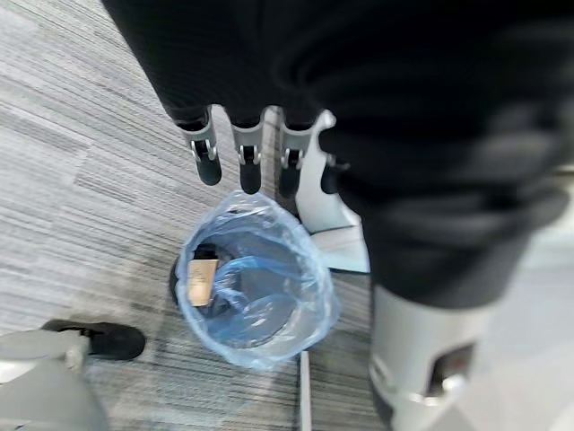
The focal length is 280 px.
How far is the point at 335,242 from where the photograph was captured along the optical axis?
24.12 inches

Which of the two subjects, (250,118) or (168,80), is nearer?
(168,80)

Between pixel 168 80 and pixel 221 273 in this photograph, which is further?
pixel 221 273

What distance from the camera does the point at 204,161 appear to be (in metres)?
0.17

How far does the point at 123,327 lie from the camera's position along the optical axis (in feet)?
1.71

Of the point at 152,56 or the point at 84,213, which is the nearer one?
the point at 152,56

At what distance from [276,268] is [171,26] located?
1.720 ft

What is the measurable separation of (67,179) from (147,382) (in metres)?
0.41

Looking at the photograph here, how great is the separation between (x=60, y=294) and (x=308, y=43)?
620 millimetres

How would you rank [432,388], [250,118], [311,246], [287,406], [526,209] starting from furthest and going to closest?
[287,406] → [311,246] → [250,118] → [432,388] → [526,209]

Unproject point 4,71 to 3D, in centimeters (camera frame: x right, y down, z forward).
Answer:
(-51.8, -28.9, 49.5)

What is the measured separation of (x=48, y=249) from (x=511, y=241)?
0.65 metres

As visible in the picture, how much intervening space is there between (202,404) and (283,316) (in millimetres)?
263

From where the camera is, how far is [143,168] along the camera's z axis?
1.909ft

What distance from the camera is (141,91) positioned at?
59.7 cm

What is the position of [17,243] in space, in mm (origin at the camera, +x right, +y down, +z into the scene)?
(-470, 20, 478)

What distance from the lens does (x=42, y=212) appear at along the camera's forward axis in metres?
0.50

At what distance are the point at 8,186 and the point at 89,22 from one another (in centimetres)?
36.7

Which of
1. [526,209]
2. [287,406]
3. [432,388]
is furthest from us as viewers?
[287,406]

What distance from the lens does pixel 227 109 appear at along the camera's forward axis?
0.337 ft

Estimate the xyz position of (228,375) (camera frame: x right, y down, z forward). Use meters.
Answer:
(-0.141, 0.314, 0.614)

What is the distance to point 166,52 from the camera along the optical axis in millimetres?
71

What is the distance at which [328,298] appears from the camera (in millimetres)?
494
